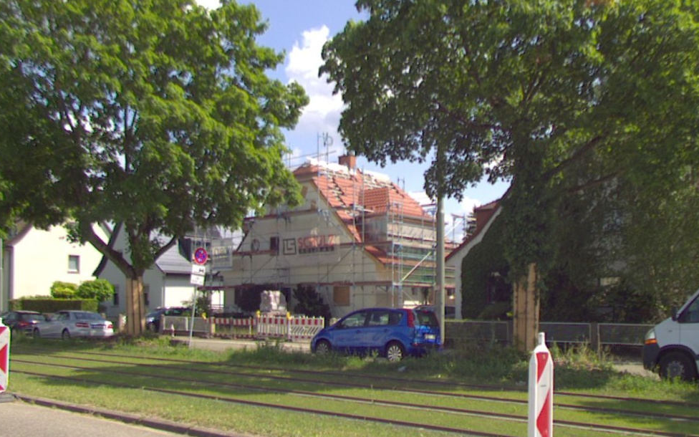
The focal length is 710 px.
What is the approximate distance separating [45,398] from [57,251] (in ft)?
185

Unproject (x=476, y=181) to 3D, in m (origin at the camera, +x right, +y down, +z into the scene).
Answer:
(3.89, -1.08, 21.93)

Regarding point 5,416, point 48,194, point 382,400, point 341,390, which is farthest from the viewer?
point 48,194

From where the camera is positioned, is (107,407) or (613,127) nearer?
(107,407)

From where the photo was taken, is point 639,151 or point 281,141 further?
point 281,141

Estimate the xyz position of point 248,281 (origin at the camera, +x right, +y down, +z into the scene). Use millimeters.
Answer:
(-6216, 3772, 43834)

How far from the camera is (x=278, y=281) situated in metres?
42.0

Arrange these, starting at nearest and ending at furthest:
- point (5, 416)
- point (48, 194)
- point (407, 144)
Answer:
point (5, 416) < point (407, 144) < point (48, 194)

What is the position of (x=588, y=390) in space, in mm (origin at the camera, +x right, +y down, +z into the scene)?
(4399, 3079, 12877)

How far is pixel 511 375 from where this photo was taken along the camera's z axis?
14.4 metres

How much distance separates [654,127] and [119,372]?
512 inches

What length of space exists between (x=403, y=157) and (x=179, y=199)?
44.4 feet

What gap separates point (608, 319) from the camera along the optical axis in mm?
25943

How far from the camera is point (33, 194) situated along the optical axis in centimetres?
2737

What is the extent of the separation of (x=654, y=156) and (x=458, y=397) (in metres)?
6.21

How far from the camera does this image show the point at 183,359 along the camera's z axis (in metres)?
21.4

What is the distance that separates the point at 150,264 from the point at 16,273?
39474 millimetres

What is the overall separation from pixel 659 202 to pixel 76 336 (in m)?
23.1

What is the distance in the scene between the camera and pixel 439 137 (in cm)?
2050

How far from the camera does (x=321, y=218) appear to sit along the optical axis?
4007 cm

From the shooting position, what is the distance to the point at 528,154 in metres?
16.4

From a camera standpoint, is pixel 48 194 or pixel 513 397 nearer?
pixel 513 397

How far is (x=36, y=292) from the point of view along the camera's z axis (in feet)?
202
